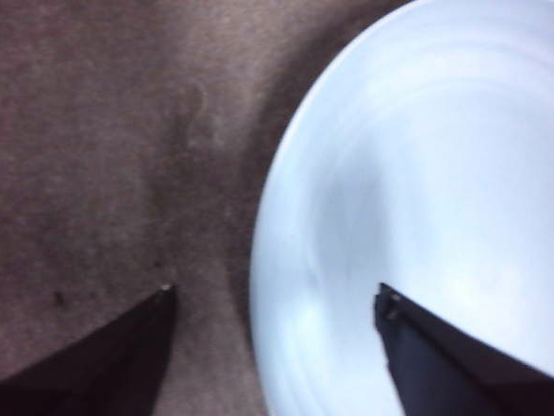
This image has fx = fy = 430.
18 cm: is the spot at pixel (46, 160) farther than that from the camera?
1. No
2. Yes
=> 1.
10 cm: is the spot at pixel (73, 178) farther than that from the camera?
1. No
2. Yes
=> 2.
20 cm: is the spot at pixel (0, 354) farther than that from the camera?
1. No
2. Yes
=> 1.
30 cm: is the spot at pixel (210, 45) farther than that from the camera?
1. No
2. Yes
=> 1.
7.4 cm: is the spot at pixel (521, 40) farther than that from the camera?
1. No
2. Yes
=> 2.
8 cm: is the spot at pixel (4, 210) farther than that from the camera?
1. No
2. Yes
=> 2.
